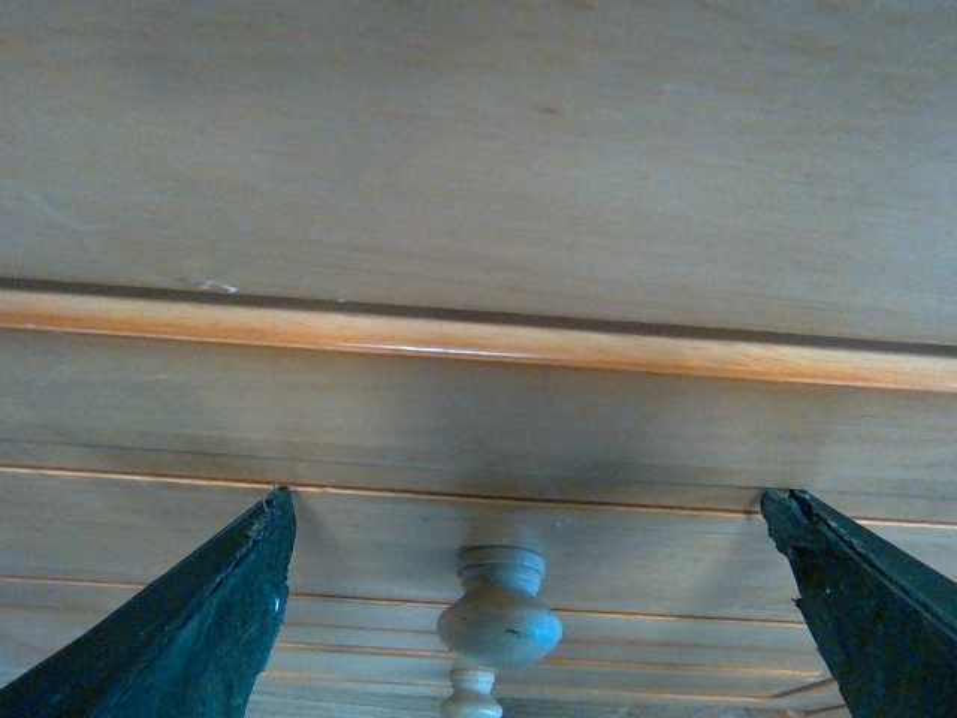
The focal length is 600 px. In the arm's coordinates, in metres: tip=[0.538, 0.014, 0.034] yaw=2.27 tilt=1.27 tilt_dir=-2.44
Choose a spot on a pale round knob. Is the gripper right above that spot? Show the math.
Pale round knob: at (501, 621)
Going straight down, the gripper lands at: (526, 499)
Error right in the picture ≈ -0.003 m
Error up in the picture ≈ -0.011 m
Picture right, in the arm's axes = (cos(yaw), sin(yaw)) = (cos(2.27), sin(2.27)) = (-0.644, 0.765)
Picture up, in the arm's axes = (-sin(yaw), cos(yaw)) = (-0.765, -0.644)
Move = error right × picture right + error up × picture up = -0.003 × (-0.644, 0.765) + (-0.011) × (-0.765, -0.644) = (0.010, 0.005) m
Target = tip + move = (0.538, 0.014) + (0.010, 0.005) = (0.548, 0.019) m
Length of the move = √(0.010² + 0.005²) = 0.011 m
Lined up (within 0.02 m)? 0.011 < 0.02, so yes
